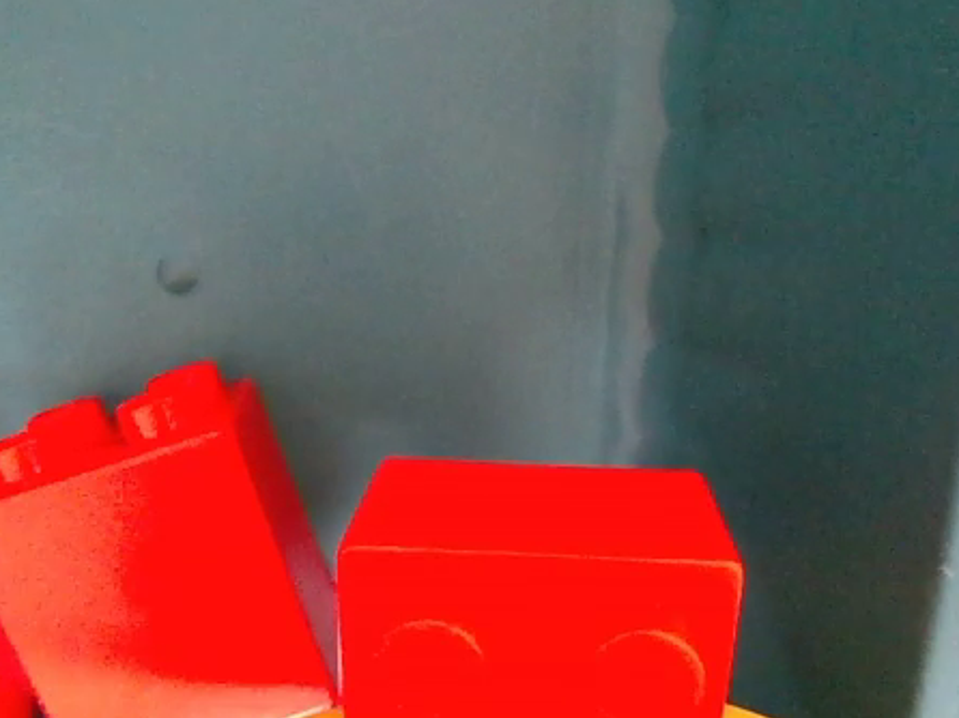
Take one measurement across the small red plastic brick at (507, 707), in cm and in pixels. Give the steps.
Physical size ≈ 3.1 cm
Endpoints: (347, 707), (721, 707)
Size in the image = 721 - 347 = 374 px
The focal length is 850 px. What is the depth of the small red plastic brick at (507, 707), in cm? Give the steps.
Depth = focal length * physical size / size in the image = 850 * 3.1 / 374 = 7.0 cm
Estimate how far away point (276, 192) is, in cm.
12.0
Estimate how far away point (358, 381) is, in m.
0.13
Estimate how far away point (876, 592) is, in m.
0.09
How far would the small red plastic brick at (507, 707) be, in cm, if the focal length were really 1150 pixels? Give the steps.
Depth = focal length * physical size / size in the image = 1150 * 3.1 / 374 = 9.5 cm
